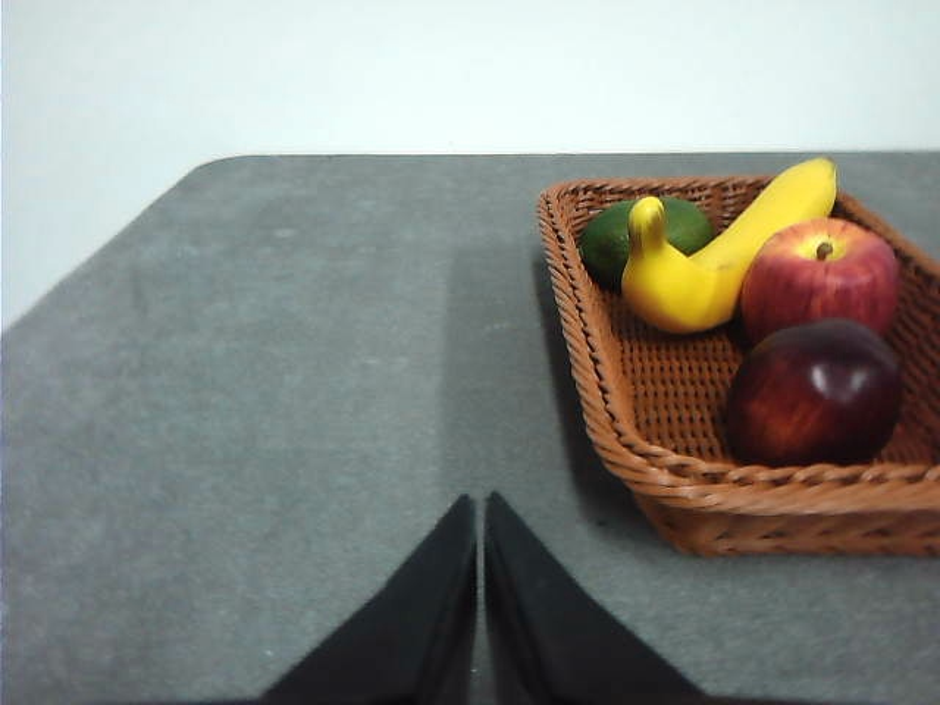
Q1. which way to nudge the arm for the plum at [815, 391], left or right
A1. Pretty sure it's right.

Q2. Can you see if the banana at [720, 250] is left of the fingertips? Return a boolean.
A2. False

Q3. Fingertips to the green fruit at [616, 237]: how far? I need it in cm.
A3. Distance is 30.1 cm.

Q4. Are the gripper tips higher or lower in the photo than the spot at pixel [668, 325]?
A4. In the photo, the gripper tips appear lower than the spot at pixel [668, 325].

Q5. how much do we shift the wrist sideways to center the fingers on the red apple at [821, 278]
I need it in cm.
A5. Just about 15.5 cm right.

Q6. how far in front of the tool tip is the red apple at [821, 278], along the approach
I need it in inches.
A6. Looks like 7.7 in.

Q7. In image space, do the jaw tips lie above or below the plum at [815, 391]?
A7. The jaw tips appear below the plum at [815, 391] in the image.

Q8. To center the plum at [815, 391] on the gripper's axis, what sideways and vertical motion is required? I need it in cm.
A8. Move 12.3 cm right and 2.9 cm down.

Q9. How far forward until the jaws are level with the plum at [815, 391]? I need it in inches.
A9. 4.9 in.

